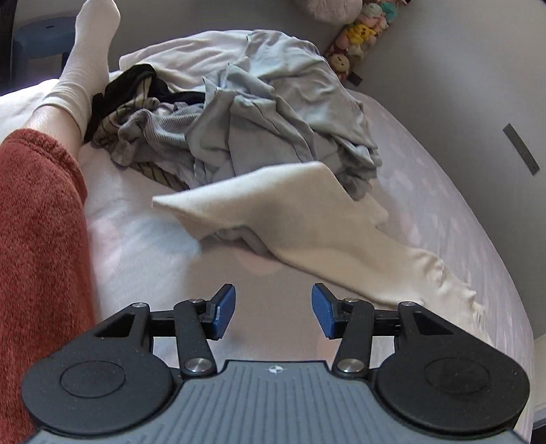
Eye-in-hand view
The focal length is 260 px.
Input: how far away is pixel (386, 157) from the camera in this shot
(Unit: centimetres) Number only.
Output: 63.0
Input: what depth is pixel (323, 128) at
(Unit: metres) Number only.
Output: 0.289
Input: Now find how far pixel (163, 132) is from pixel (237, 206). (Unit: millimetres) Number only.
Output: 111
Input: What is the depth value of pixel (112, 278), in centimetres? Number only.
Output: 17.9
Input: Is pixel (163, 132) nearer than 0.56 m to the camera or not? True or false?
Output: True
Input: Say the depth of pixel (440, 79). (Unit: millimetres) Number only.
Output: 1393
